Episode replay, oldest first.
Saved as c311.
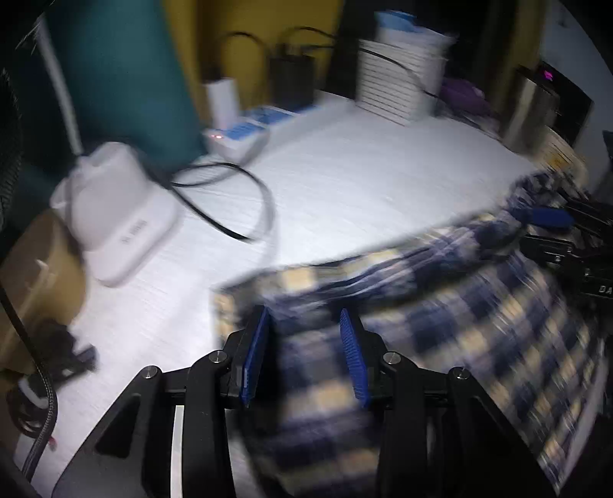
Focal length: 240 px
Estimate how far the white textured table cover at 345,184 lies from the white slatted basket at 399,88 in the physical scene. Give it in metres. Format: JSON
{"estimate_m": 0.175}
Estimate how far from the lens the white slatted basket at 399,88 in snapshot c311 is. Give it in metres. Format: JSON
{"estimate_m": 0.233}
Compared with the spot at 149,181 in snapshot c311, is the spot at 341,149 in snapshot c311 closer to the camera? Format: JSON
{"estimate": false}
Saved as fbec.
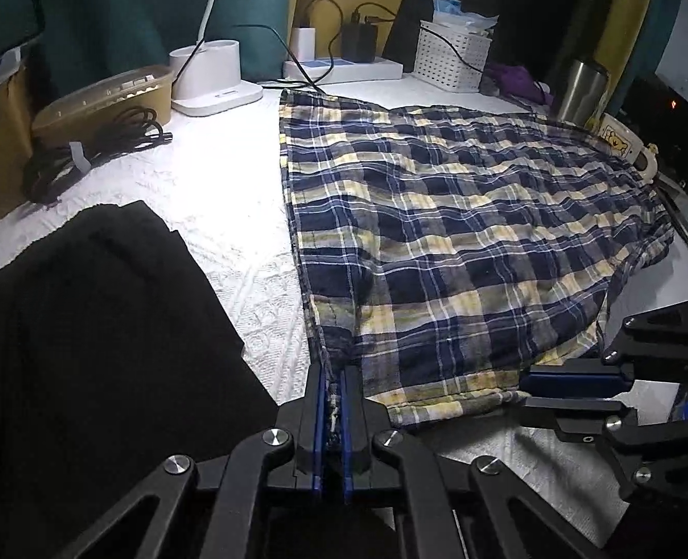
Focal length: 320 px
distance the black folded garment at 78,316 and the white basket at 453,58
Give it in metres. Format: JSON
{"estimate_m": 0.552}
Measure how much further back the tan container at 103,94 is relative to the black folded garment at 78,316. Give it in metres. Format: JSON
{"estimate_m": 0.094}
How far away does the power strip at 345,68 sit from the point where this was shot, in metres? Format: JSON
{"estimate_m": 0.384}
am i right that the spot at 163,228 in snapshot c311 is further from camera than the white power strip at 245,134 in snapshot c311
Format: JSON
{"estimate": false}
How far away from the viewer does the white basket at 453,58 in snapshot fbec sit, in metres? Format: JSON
{"estimate_m": 0.389}
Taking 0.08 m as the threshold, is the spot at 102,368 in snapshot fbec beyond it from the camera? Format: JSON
{"estimate": true}
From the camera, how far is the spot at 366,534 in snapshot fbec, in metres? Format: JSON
{"estimate_m": 0.088}
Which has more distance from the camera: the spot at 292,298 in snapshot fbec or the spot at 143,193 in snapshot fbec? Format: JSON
{"estimate": "spot at 143,193 in snapshot fbec"}
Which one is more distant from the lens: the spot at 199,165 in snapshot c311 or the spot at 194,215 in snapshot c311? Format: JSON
{"estimate": "spot at 199,165 in snapshot c311"}
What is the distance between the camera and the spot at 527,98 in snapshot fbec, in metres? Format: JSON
{"estimate_m": 0.466}
